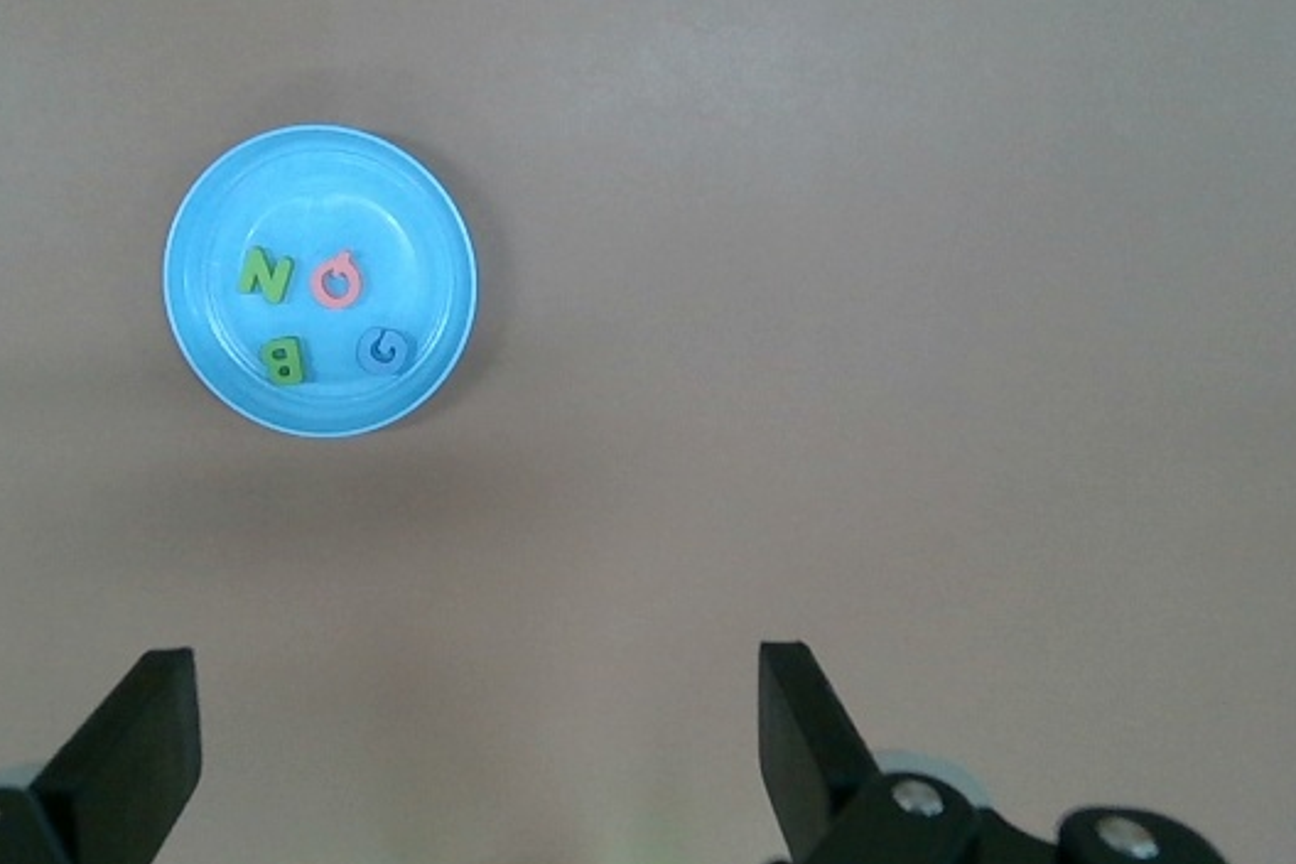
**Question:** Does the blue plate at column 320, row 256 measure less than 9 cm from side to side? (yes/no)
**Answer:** no

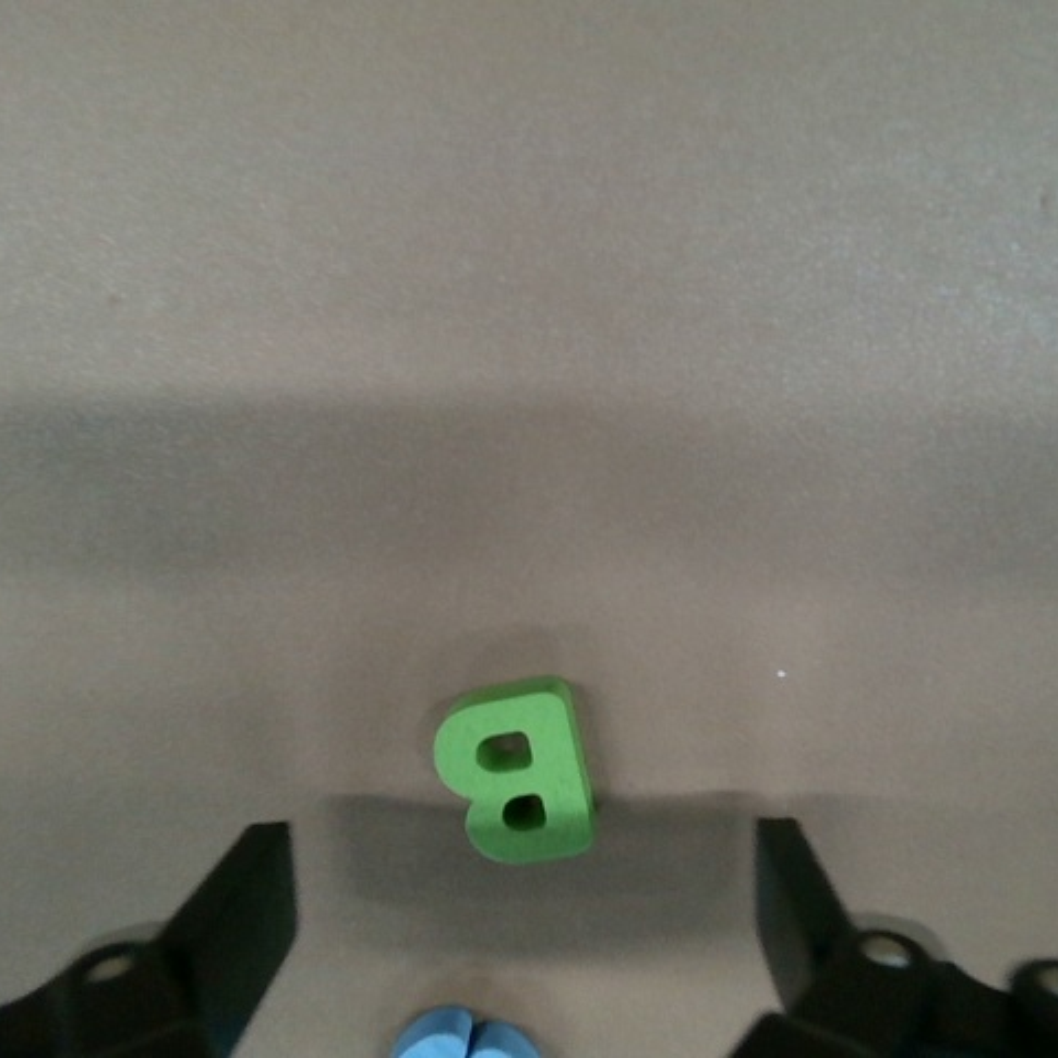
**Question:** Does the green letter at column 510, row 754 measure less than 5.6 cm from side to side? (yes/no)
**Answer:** yes

